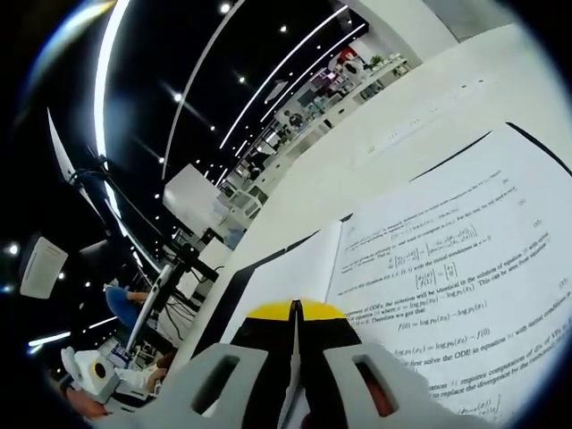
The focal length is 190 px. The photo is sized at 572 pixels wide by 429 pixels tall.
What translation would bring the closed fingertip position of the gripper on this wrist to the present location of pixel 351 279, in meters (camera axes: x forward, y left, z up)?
(-0.005, -0.036, 0.020)

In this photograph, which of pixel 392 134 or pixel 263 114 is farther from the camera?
pixel 263 114

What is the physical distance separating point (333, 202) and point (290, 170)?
2.025 ft

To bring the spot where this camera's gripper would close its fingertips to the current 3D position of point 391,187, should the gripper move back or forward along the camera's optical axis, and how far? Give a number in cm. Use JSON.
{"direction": "forward", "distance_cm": 4.1}

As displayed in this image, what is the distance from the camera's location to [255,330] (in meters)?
0.07

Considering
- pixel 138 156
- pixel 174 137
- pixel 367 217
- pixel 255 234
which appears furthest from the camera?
pixel 174 137

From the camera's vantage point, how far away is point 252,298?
0.754 ft

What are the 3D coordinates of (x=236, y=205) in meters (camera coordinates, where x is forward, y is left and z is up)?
(3.349, 1.038, 0.248)

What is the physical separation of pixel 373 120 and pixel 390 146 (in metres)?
0.21

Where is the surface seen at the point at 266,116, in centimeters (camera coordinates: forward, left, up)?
(530.2, 83.1, 321.2)

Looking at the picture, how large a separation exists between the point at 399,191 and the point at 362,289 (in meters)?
0.09

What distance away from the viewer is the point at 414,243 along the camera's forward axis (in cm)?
9.6

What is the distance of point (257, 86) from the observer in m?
4.05

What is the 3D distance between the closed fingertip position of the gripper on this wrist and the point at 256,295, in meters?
0.12

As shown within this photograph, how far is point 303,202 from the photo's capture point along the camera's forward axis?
14.13 inches

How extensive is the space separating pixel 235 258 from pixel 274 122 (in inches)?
223.75

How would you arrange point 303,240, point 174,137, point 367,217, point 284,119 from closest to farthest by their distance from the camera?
point 367,217 → point 303,240 → point 174,137 → point 284,119

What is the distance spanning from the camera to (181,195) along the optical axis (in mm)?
3946

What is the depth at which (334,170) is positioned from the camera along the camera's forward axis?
34.5cm

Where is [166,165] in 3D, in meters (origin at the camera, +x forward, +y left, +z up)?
(3.531, 2.916, 1.220)

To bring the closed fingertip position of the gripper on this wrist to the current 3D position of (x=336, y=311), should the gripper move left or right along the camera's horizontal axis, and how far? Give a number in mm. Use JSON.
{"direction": "right", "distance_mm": 19}

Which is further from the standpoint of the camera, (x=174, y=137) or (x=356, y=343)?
(x=174, y=137)

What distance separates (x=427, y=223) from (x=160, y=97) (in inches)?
143.49

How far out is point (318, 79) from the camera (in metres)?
3.81

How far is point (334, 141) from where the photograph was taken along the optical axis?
54.4 cm

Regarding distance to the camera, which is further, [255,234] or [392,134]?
[255,234]

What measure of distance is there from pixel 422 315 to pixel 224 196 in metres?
3.99
